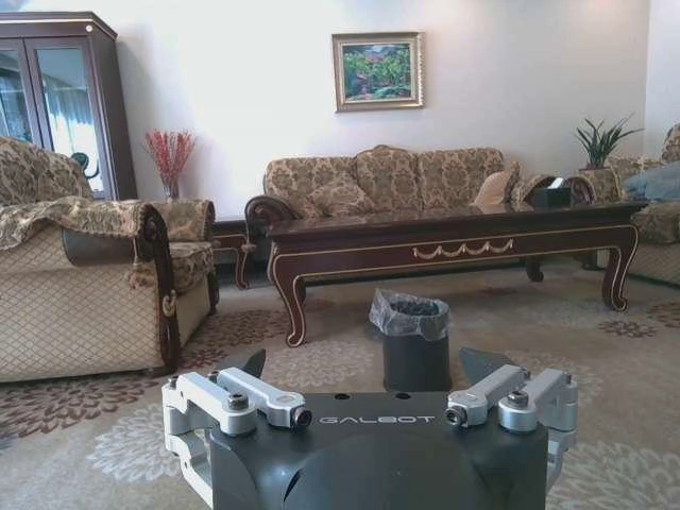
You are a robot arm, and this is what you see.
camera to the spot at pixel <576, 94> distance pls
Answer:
389.7 cm
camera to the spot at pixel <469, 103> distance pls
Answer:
382.4 cm
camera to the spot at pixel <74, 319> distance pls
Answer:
151.9 cm
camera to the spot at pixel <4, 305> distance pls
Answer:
149.8 cm
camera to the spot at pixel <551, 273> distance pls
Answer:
288.4 cm
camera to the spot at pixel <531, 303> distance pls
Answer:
220.5 cm
